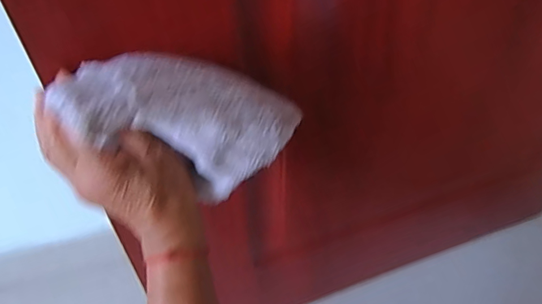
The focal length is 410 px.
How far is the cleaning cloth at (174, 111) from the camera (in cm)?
25.7
